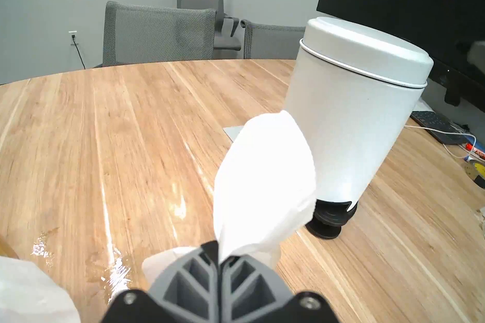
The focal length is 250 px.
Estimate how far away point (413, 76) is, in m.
0.242
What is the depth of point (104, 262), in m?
0.307
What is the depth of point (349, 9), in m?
1.084
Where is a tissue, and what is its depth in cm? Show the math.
Location: (263, 184)
Opposite edges: (214, 187), (315, 190)
Size in the image = √((315 − 214)² + (190 − 187)²) = 101 px
True size ≈ 5.1 cm
Depth = focal length × true size / size in the image = 250 × 5.1 / 101 = 12.6 cm
